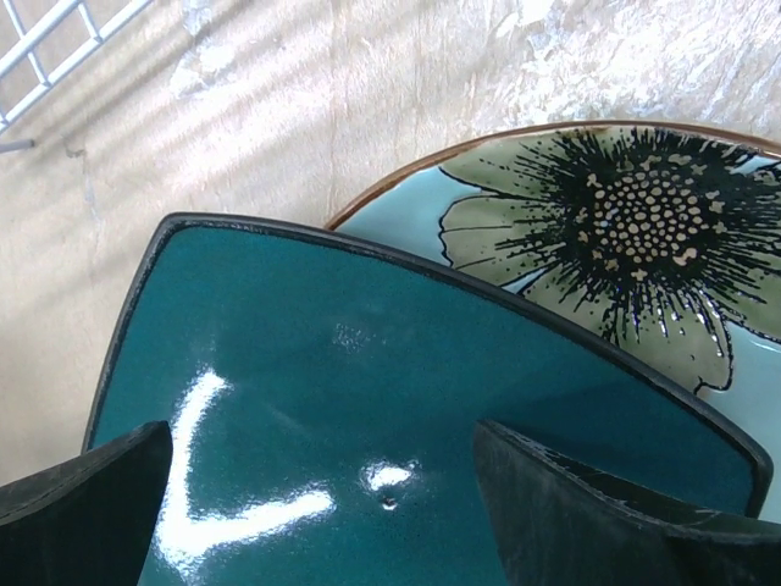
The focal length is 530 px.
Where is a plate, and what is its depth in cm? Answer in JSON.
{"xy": [322, 354], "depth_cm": 15.1}
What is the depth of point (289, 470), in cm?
16.2
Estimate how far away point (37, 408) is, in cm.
28.6
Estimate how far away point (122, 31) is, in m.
0.201
